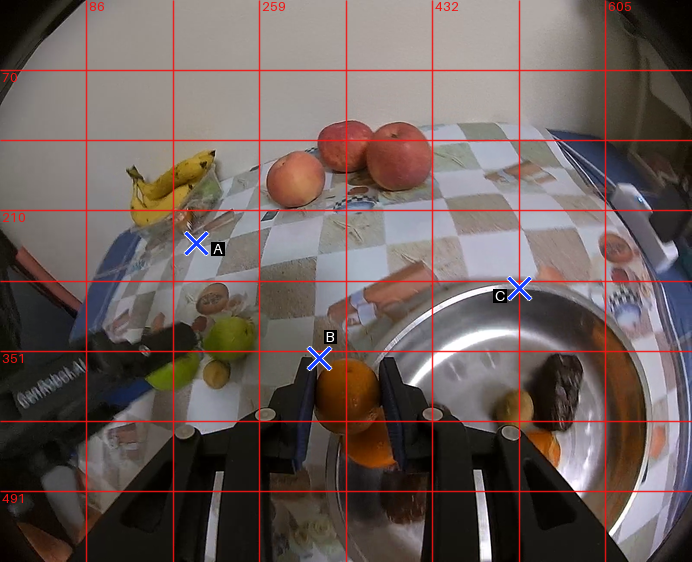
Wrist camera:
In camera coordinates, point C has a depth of sixteen centimetres.
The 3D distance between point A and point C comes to forty centimetres.
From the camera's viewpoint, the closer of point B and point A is point B.
